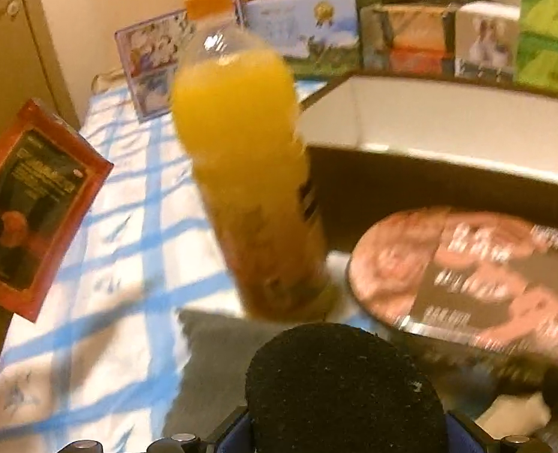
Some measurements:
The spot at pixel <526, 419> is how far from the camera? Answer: Roughly 20.4 centimetres.
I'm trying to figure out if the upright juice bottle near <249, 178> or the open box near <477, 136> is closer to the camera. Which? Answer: The closer one is the upright juice bottle.
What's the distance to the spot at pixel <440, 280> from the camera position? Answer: The spot at pixel <440, 280> sits about 26.6 centimetres away.
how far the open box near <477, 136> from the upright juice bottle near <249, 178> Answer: Estimated: 37.1 centimetres.
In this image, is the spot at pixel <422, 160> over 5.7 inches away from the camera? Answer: yep
